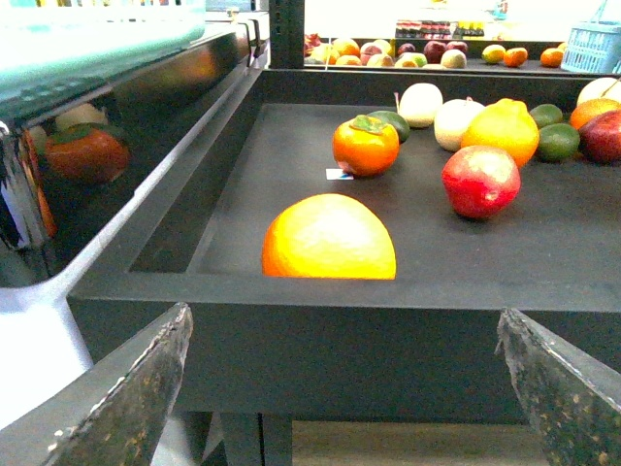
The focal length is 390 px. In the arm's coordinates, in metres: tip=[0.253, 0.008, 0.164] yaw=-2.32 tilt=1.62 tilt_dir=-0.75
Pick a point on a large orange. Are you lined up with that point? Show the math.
Large orange: pixel (328, 238)
Where the gripper would land if it went straight down: below the image
Error right in the image ≈ 0.004 m
Error up in the image ≈ 0.119 m
Image right, in the arm's axes = (cos(yaw), sin(yaw)) = (cos(-2.32), sin(-2.32)) = (-0.681, -0.732)
Image up, in the arm's axes = (-sin(yaw), cos(yaw)) = (0.732, -0.681)
Move = error right * image right + error up * image up = 0.004 * (-0.681, -0.732) + 0.119 * (0.732, -0.681) = (0.084, -0.084) m
Goal = tip + move = (0.253, 0.008) + (0.084, -0.084) = (0.337, -0.076) m
Length of the move = sqrt(0.084^2 + (-0.084)^2) = 0.119 m
Lined up (within 0.02 m)? 0.119 >= 0.02, so no
